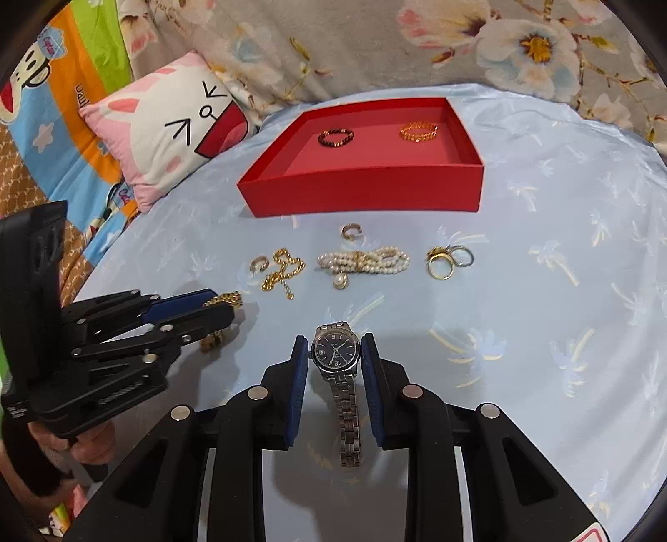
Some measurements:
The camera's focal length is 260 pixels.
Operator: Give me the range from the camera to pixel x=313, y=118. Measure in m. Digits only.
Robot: 0.382
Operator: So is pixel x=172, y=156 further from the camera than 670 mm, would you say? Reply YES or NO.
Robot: NO
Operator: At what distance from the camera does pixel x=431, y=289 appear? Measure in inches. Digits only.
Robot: 6.8
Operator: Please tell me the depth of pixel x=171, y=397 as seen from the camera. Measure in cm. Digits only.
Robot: 16.5
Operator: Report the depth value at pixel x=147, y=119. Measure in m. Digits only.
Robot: 0.357
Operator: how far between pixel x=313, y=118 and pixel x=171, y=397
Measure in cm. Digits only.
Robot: 44.4
